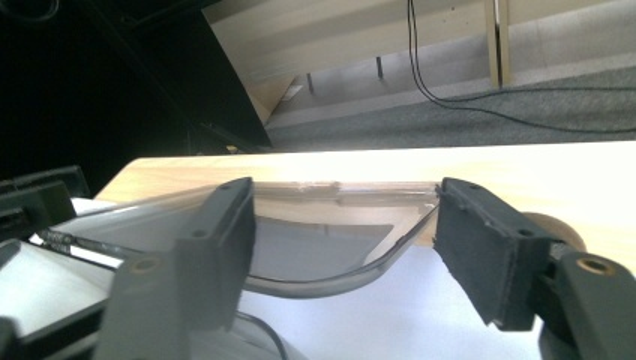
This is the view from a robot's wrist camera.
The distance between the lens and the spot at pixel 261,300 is 212 mm.
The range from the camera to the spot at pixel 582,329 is 51 mm.
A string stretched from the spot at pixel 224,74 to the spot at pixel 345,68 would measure 923 mm.
